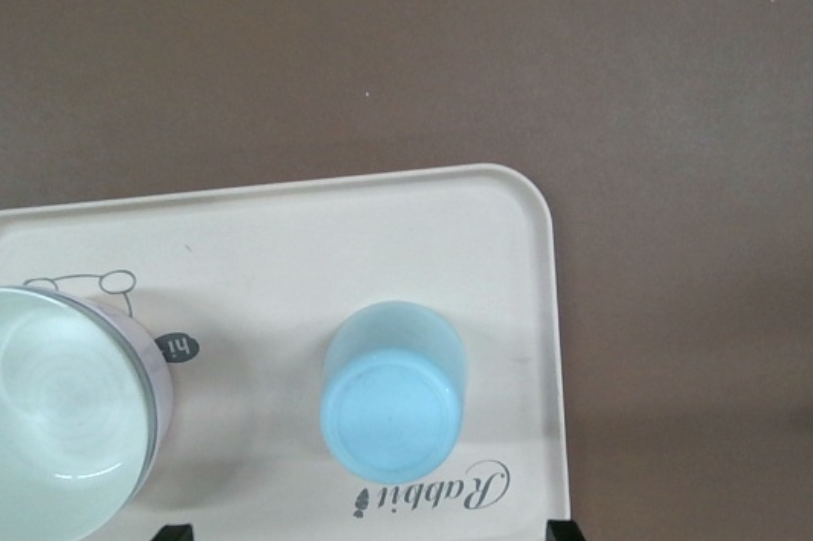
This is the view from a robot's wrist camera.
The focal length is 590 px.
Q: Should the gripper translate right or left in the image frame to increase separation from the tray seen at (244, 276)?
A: right
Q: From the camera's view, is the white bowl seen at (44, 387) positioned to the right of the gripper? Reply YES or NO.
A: NO
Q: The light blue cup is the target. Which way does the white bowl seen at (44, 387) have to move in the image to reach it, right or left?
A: right
